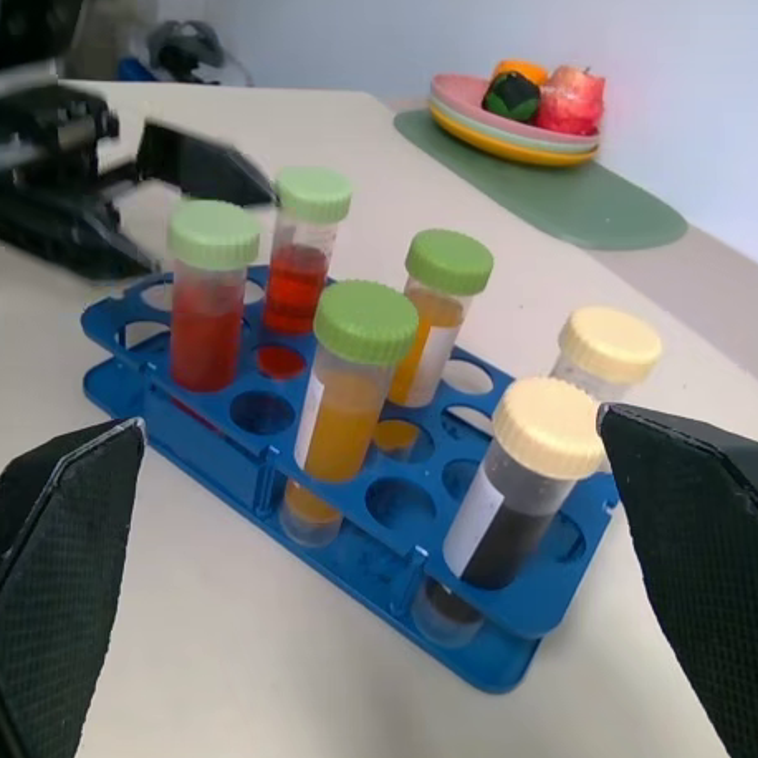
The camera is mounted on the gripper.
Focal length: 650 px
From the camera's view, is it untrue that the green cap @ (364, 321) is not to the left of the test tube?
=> no
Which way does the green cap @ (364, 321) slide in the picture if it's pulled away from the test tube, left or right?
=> right
